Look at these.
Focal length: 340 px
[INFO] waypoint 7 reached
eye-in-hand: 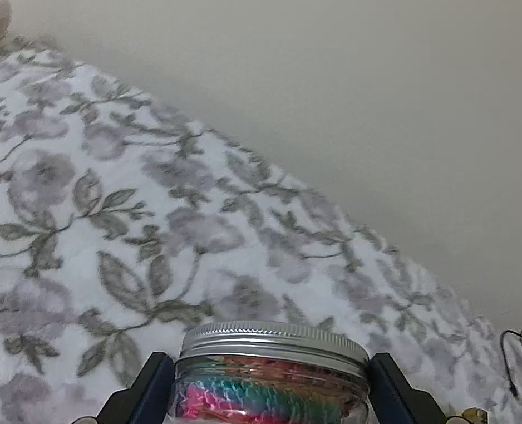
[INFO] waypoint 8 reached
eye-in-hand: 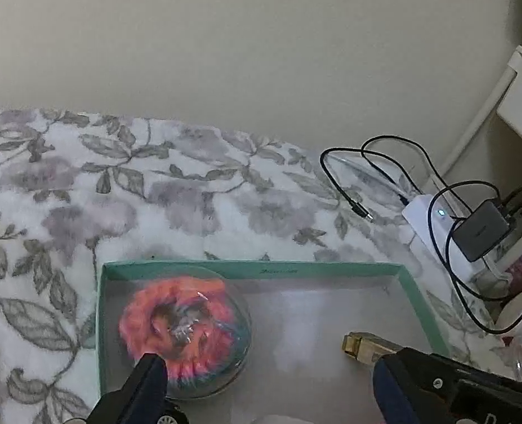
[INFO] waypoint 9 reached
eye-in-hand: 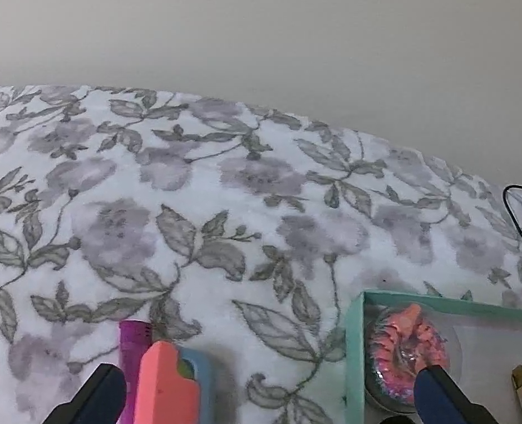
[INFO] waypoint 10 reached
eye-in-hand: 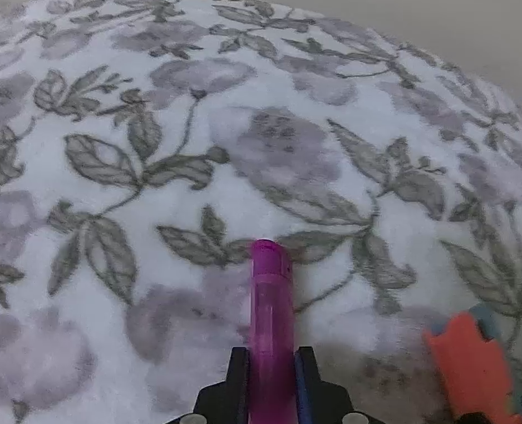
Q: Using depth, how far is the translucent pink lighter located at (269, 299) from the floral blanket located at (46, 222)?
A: About 11.4 cm
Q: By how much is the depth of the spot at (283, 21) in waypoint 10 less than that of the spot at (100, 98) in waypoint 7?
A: 9.0 cm
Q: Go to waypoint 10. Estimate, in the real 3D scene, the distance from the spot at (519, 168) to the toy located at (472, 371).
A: About 19.5 cm
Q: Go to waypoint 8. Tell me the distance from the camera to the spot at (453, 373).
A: About 12.7 cm
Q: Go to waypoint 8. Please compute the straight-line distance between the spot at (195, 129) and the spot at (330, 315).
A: About 25.0 cm
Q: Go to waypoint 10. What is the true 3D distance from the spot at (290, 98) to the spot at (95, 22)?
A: About 21.3 cm
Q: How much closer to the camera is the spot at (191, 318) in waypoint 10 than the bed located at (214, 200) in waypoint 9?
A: 14.3 cm
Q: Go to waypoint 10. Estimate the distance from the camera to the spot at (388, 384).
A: About 12.2 cm
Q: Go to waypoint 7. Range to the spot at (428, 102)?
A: About 35.8 cm
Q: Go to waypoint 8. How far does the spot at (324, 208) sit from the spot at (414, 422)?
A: About 27.4 cm
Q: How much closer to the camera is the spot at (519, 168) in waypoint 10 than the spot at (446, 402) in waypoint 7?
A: 6.2 cm
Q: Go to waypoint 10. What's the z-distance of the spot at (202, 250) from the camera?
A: About 14.6 cm
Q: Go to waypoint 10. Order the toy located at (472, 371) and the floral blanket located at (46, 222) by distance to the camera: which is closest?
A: The toy
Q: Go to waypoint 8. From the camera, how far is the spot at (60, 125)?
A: About 30.8 cm
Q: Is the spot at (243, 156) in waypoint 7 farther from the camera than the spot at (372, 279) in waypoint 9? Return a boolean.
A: True
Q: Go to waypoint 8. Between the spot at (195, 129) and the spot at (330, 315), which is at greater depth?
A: The spot at (195, 129)
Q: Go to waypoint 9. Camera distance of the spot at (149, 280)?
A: About 21.7 cm
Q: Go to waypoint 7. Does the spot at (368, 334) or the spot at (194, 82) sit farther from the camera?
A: The spot at (194, 82)
